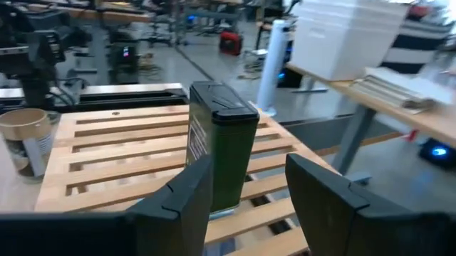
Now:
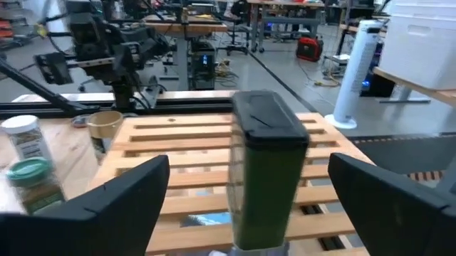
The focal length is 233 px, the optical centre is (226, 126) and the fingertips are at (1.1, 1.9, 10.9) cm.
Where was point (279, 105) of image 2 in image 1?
[231, 92]
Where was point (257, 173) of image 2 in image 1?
[223, 146]
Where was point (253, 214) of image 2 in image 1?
[218, 181]
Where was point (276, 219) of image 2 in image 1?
[234, 185]
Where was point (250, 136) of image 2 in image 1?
[216, 115]
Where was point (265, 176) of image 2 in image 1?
[228, 147]
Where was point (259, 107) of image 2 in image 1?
[217, 94]
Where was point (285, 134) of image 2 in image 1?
[242, 113]
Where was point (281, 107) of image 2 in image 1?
[233, 93]
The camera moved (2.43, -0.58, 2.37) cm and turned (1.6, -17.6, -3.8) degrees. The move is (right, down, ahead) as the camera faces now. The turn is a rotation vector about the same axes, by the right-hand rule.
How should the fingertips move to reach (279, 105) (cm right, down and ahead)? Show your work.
Same point in image 1: (231, 92)
Lens distortion: small
Without the rotation = (231, 92) rotated by (-1.6, 17.6, 3.8) degrees = (307, 100)
Parallax in x = 307 - 279 = 28 px
Pixels from centre = 307 - 226 = 81 px
Depth = (focal length * move right - pixels from centre * move ahead) / parallax = (233 * 2.43 - 81 * 2.37) / 28 = (566.19 - 191.97) / 28 = 374.22 / 28 = 13.4 cm
Right of the camera = (x - centre x) * depth / focal length = (279 - 226) * 13.4 / 233 = 3.0 cm
Down from the camera = (y - centre y) * depth / focal length = (105 - 126) * 13.4 / 233 = -1.2 cm
Offset = (right, down, depth) - fingertips = (3.0, -1.2, 13.4) - (1.1, 1.9, 10.9) = (1.9, -3.1, 2.5) cm
Between the fingers? no
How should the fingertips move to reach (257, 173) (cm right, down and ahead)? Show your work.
Same point in image 1: (223, 146)
Lens distortion: small
Without the rotation = (223, 146) rotated by (-1.6, 17.6, 3.8) degrees = (295, 156)
Parallax in x = 295 - 257 = 38 px
Pixels from centre = 295 - 226 = 69 px
Depth = (focal length * move right - pixels from centre * move ahead) / parallax = (233 * 2.43 - 69 * 2.37) / 38 = (566.19 - 163.53) / 38 = 402.66 / 38 = 10.6 cm
Right of the camera = (x - centre x) * depth / focal length = (257 - 226) * 10.6 / 233 = 1.4 cm
Down from the camera = (y - centre y) * depth / focal length = (173 - 126) * 10.6 / 233 = 2.1 cm
Offset = (right, down, depth) - fingertips = (1.4, 2.1, 10.6) - (1.1, 1.9, 10.9) = (0.3, 0.2, -0.3) cm
Between the fingers? yes
